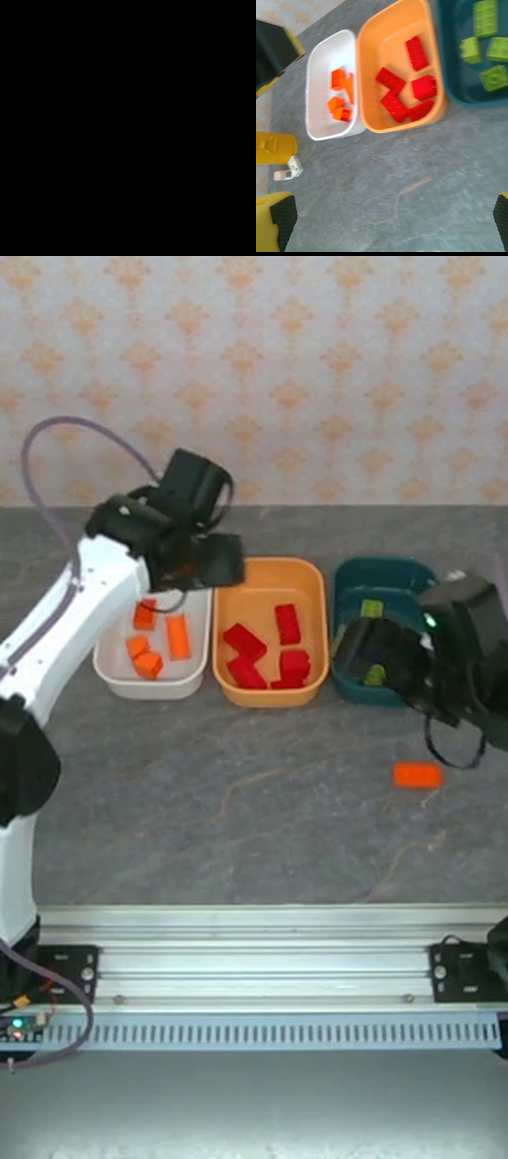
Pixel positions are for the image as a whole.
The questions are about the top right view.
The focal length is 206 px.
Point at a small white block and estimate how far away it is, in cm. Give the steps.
Position in the image: (291, 168)
Edges: (280, 180), (299, 162)
Span in pixels = sqrt((299 - 280)^2 + (180 - 162)^2) = 26 px
Physical span ≈ 7.3 cm
Distance = focal length * physical span / span in pixels = 206 * 7.3 / 26 = 57.8 cm
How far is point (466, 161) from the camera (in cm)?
33.8
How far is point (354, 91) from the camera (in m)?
0.410
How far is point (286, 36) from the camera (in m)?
0.237
